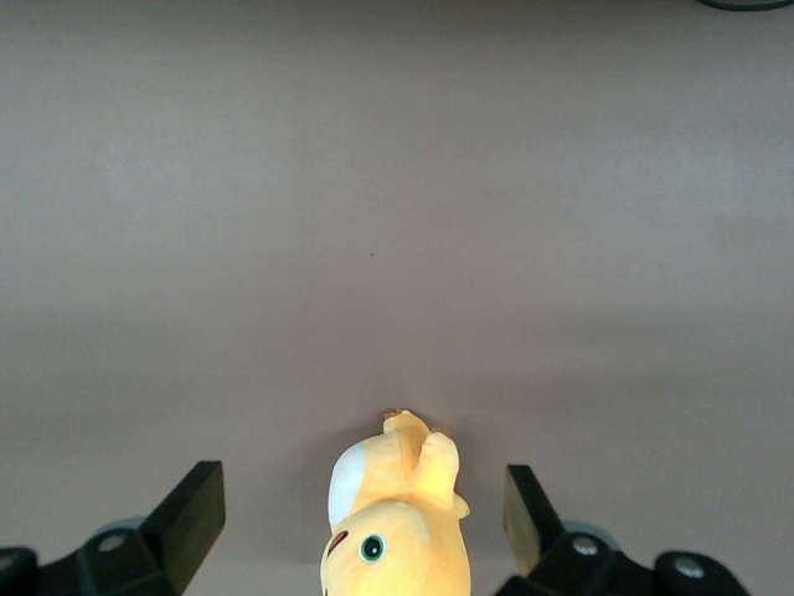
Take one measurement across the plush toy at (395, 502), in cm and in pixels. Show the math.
True span ≈ 14.1 cm
Edge pixels: (329, 502), (464, 502)
Span in the image = 464 − 329 = 135 px
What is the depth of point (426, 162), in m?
0.512
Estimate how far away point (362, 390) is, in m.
0.543
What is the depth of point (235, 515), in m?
0.596
